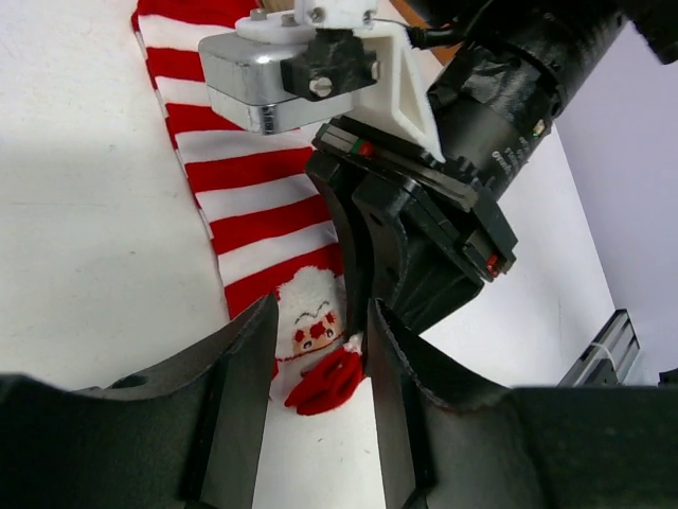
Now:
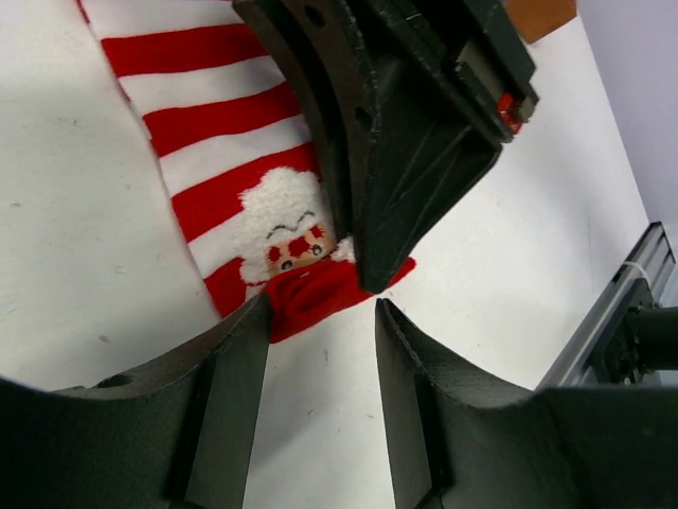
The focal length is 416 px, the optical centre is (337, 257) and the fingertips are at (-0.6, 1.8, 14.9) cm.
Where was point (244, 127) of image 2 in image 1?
[281, 231]
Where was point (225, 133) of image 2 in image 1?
[267, 236]
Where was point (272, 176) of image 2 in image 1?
[302, 273]
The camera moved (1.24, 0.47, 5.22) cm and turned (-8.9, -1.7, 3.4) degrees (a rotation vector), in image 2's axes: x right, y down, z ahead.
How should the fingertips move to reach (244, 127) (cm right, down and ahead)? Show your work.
Match in image 1: (281, 231)
Lens distortion: small
Without the rotation = (281, 231) rotated by (8.9, 1.7, -3.4) degrees = (289, 168)
Parallax in x = 289 - 244 = 45 px
Pixels from centre = 289 - 337 = -48 px
Depth = (focal length * move right - pixels from centre * move ahead) / parallax = (416 * 1.24 - (-48) * 5.22) / 45 = (515.84 - (-250.56)) / 45 = 766.4 / 45 = 17.0 cm
Right of the camera = (x - centre x) * depth / focal length = (244 - 337) * 17.0 / 416 = -3.8 cm
Down from the camera = (y - centre y) * depth / focal length = (127 - 257) * 17.0 / 416 = -5.3 cm
Offset = (right, down, depth) - fingertips = (-3.8, -5.3, 17.0) - (-0.6, 1.8, 14.9) = (-3.2, -7.1, 2.1) cm
Would the fingertips close on that exact spot? no
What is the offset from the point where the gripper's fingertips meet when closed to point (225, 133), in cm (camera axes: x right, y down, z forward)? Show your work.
Match in image 1: (267, 236)
Lens distortion: small
Without the rotation = (267, 236) rotated by (8.9, 1.7, -3.4) degrees = (275, 174)
Parallax in x = 275 - 225 = 50 px
Pixels from centre = 275 - 337 = -62 px
Depth = (focal length * move right - pixels from centre * move ahead) / parallax = (416 * 1.24 - (-62) * 5.22) / 50 = (515.84 - (-323.64)) / 50 = 839.48 / 50 = 16.8 cm
Right of the camera = (x - centre x) * depth / focal length = (225 - 337) * 16.8 / 416 = -4.5 cm
Down from the camera = (y - centre y) * depth / focal length = (133 - 257) * 16.8 / 416 = -5.0 cm
Offset = (right, down, depth) - fingertips = (-4.5, -5.0, 16.8) - (-0.6, 1.8, 14.9) = (-3.9, -6.8, 1.9) cm
Would the fingertips close on that exact spot? no
